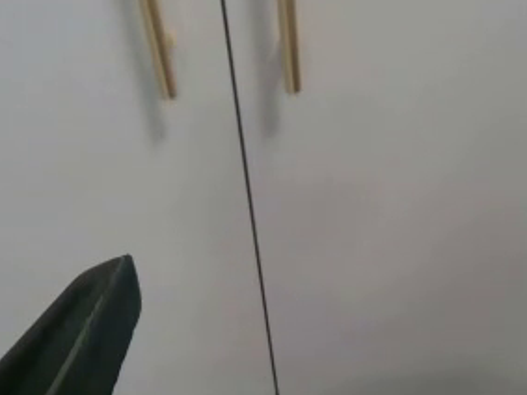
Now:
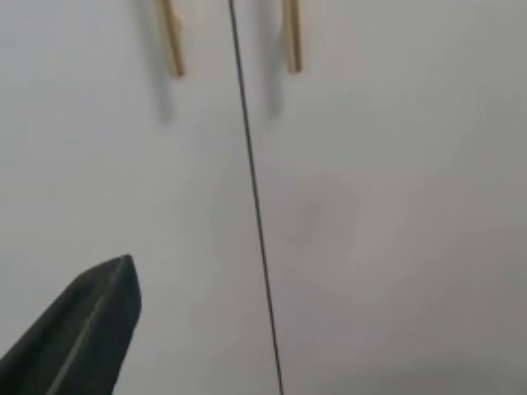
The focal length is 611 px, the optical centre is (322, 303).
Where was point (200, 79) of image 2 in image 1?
[192, 100]
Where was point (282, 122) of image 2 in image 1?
[279, 140]
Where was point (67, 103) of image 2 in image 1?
[54, 121]
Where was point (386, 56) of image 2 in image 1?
[389, 73]
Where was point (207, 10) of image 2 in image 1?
[200, 25]
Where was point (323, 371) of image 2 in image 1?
[322, 390]
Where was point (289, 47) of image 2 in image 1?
[287, 65]
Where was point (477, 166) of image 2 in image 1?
[483, 185]
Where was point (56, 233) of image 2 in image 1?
[45, 254]
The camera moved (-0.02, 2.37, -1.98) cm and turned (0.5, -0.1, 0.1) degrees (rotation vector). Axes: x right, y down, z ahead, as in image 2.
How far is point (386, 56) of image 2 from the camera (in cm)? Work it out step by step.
Same point in image 1: (389, 73)
Lens distortion: small
Without the rotation = (389, 73) rotated by (-0.5, 0.1, -0.1) degrees = (389, 79)
Disparity in y = 79 − 56 = 23 px
Pixels from centre = 79 − 303 = -224 px
Depth = (focal length × move down − pixels from centre × move ahead) ÷ disparity = (611 × 2.37 − (-224) × (-1.98)) ÷ 23 = (1448.07 − 443.52) ÷ 23 = 1004.55 ÷ 23 = 43.7 cm
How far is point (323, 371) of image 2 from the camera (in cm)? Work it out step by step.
Same point in image 1: (322, 390)
Lens distortion: small
Without the rotation = (322, 390) rotated by (-0.5, 0.1, -0.1) degrees = (323, 395)
Disparity in y = 395 − 371 = 24 px
Pixels from centre = 395 − 303 = 92 px
Depth = (focal length × move down − pixels from centre × move ahead) ÷ disparity = (611 × 2.37 − 92 × (-1.98)) ÷ 24 = (1448.07 − (-182.16)) ÷ 24 = 1630.23 ÷ 24 = 67.9 cm
